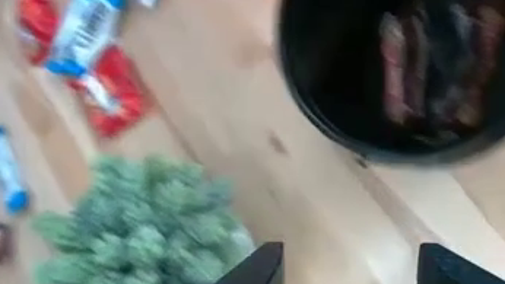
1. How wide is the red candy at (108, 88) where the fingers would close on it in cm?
5.6
